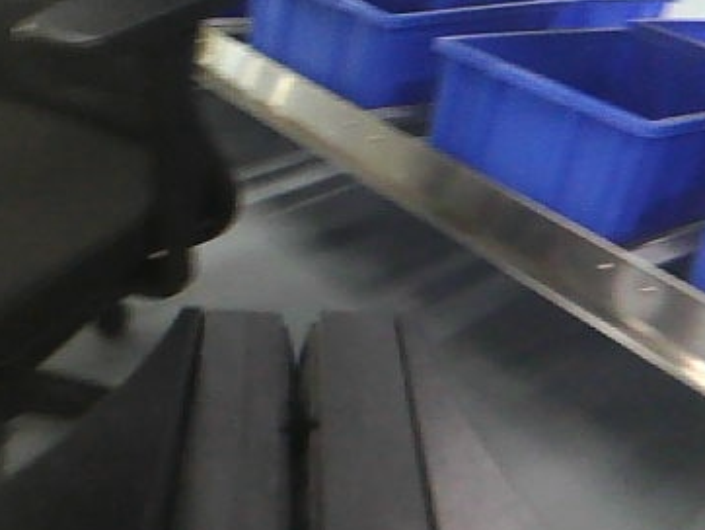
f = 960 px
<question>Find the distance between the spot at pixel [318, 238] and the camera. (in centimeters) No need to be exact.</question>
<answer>187 cm</answer>
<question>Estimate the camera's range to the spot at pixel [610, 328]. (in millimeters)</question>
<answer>1038 mm</answer>
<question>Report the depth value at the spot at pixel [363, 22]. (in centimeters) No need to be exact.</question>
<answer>126 cm</answer>
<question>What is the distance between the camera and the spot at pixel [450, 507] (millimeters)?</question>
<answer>87 mm</answer>
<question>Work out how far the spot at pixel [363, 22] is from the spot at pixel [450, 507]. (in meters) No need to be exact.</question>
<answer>1.22 m</answer>
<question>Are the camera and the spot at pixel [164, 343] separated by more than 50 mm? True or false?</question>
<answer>true</answer>
